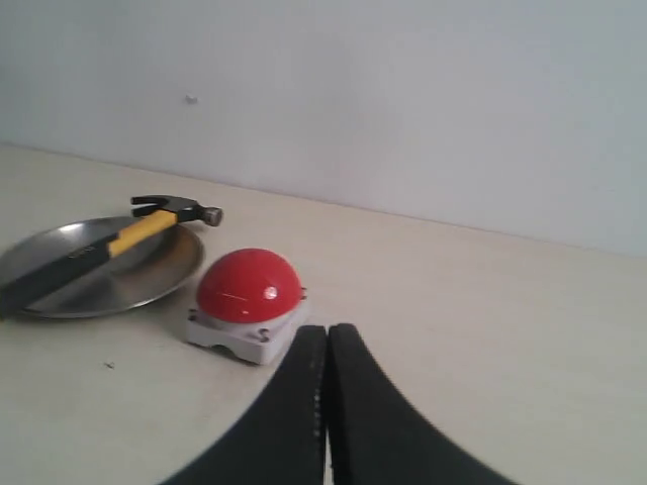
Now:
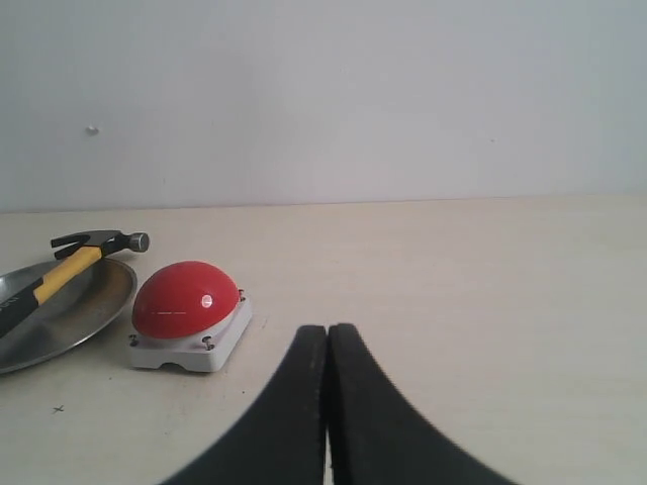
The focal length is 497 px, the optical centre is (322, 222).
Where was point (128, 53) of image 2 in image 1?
[240, 29]
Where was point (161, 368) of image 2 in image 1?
[212, 348]
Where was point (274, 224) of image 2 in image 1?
[345, 226]
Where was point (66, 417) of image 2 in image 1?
[114, 376]
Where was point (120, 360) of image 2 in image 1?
[175, 330]
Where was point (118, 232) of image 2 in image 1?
[196, 203]
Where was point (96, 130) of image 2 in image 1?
[195, 100]
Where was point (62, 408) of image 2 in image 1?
[112, 365]
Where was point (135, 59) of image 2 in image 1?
[246, 37]
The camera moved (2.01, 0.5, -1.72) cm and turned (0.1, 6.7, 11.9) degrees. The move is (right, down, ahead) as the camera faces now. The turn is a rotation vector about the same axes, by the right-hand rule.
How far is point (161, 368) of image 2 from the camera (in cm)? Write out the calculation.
Same point in image 1: (212, 348)
Lens distortion: small
Without the rotation = (212, 348) rotated by (-0.1, -6.7, -11.9) degrees = (179, 379)
Parallax in x = 179 - 161 = 18 px
Pixels from centre = 179 - 322 = -143 px
Depth = (focal length × move right - pixels from centre × move ahead) / parallax = (497 × 2.01 - (-143) × (-1.72)) / 18 = (998.97 - 245.96) / 18 = 753.01 / 18 = 41.8 cm
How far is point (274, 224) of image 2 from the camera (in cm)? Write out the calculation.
Same point in image 1: (345, 226)
Lens distortion: small
Without the rotation = (345, 226) rotated by (-0.1, -6.7, -11.9) degrees = (288, 228)
Parallax in x = 288 - 274 = 14 px
Pixels from centre = 288 - 322 = -34 px
Depth = (focal length × move right - pixels from centre × move ahead) / parallax = (497 × 2.01 - (-34) × (-1.72)) / 14 = (998.97 - 58.48) / 14 = 940.49 / 14 = 67.2 cm
